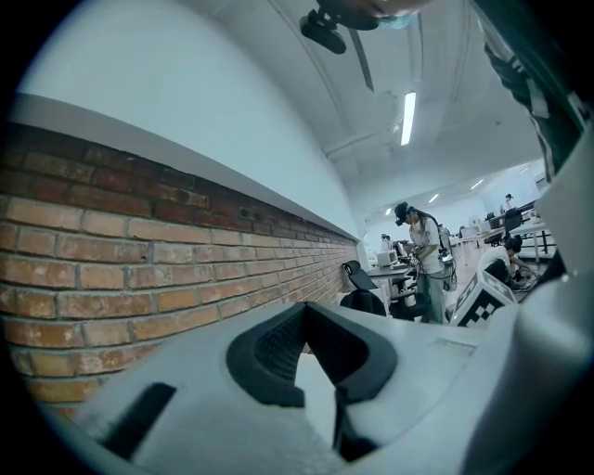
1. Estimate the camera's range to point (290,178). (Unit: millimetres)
688
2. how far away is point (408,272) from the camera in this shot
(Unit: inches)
60.6
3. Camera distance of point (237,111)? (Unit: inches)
16.6
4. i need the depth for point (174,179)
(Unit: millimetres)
322
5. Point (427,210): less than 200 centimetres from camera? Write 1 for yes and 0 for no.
0
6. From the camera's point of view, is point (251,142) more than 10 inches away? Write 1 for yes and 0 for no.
1
